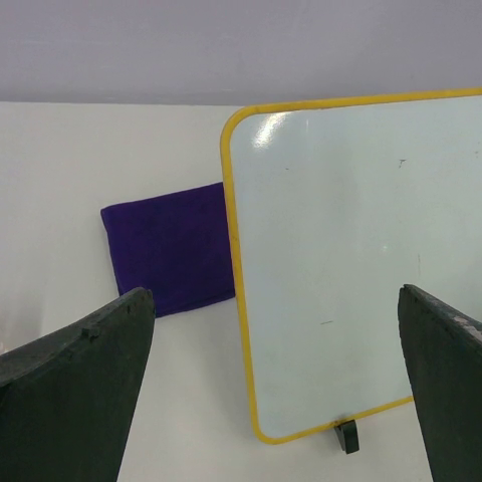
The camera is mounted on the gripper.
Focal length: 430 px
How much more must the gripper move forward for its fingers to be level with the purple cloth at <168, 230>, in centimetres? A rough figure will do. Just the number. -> 25
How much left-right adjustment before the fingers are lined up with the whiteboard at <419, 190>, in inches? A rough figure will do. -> right by 4
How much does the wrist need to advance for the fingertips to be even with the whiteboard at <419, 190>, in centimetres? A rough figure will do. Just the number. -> 17
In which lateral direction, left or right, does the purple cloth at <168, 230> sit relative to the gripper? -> left
